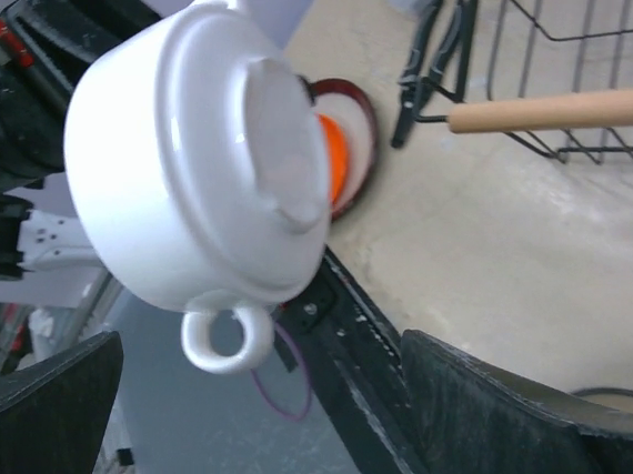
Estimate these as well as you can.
For the white cup located at (x=196, y=155), the width is 9 centimetres.
In camera coordinates, the white cup located at (x=196, y=155) has a depth of 14 centimetres.
